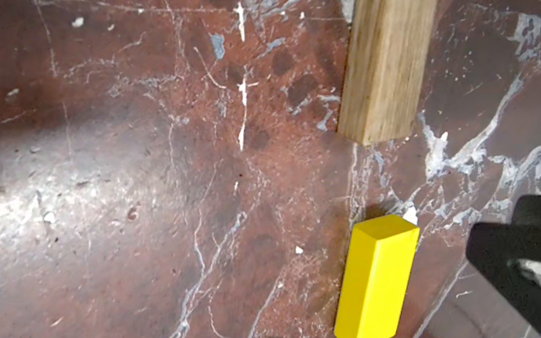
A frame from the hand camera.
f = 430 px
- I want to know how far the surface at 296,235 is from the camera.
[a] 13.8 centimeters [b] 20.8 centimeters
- b
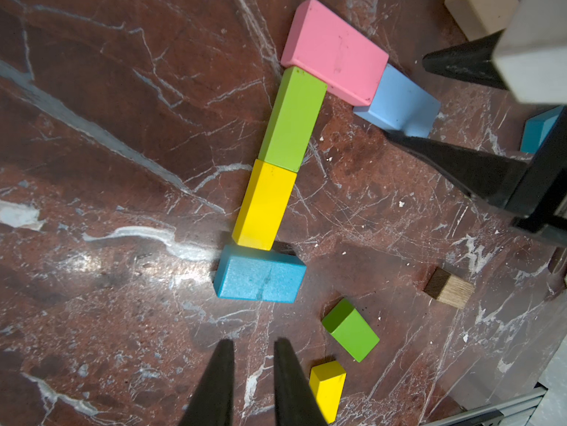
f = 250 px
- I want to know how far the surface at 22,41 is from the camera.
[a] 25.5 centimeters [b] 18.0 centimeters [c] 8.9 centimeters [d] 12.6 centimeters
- c
